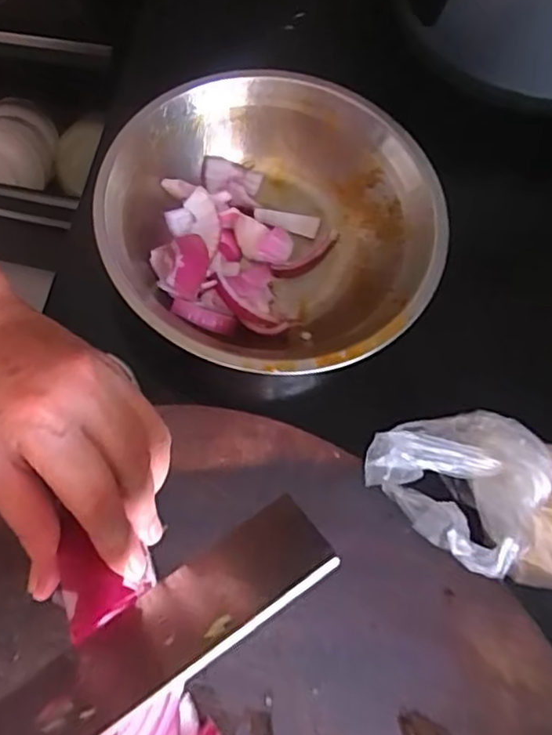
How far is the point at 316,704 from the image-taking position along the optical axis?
1.021 feet

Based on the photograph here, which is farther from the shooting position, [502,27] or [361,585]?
[502,27]

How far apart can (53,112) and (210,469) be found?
992 mm

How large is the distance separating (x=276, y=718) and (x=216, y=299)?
20.5 centimetres

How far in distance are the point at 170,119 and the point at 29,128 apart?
0.873 metres

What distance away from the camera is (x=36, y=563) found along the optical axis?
26.9 cm

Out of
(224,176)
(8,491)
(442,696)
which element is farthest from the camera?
(224,176)

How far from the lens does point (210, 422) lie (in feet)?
1.095

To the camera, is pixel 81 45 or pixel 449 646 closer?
pixel 449 646

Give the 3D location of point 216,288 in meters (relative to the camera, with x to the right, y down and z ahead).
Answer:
(-0.039, -0.053, 0.363)

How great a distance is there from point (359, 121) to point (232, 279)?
0.136m

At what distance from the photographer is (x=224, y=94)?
0.368 m

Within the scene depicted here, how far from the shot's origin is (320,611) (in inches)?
12.57

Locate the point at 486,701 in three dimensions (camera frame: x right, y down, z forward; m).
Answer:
(0.081, 0.131, 0.325)

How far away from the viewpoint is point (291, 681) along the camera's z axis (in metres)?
0.310

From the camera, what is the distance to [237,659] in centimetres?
30.7

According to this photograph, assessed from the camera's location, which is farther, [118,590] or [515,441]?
[515,441]

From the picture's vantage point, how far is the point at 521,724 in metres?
0.325

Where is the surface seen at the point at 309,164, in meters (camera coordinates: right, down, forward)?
(0.024, -0.150, 0.405)

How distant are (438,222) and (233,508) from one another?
0.197 metres

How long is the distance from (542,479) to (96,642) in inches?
8.49

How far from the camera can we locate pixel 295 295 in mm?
405

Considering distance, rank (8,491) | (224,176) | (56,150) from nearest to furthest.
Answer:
(8,491) → (224,176) → (56,150)
